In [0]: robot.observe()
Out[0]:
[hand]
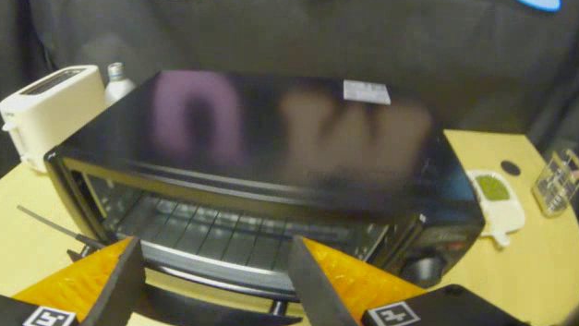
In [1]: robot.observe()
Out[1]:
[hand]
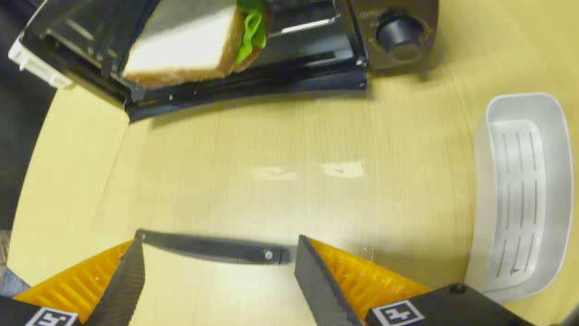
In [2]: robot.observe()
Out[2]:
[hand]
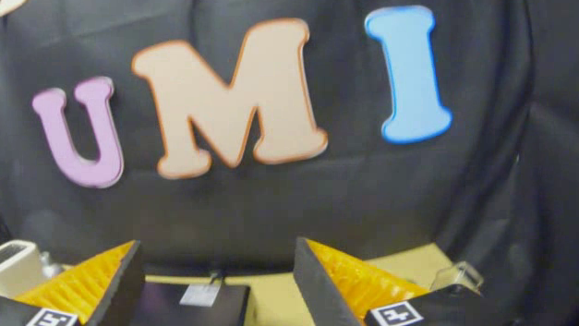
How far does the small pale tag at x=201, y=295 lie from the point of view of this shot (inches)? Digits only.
15.7
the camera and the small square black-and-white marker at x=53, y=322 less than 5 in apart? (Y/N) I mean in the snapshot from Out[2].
Y.
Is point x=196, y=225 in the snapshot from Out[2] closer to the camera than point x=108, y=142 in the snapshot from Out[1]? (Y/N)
N.
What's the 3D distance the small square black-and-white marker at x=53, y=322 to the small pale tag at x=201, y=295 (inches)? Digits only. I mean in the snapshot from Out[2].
15.3
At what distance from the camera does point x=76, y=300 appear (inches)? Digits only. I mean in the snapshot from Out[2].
3.0
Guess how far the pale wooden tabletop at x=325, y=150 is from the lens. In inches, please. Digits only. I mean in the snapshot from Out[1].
9.6
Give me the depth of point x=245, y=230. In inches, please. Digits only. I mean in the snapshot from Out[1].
9.6
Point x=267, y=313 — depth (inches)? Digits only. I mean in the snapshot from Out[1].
8.3
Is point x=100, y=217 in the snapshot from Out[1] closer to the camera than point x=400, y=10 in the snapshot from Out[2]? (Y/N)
Y.
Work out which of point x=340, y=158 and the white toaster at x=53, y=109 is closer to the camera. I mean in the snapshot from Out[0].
point x=340, y=158
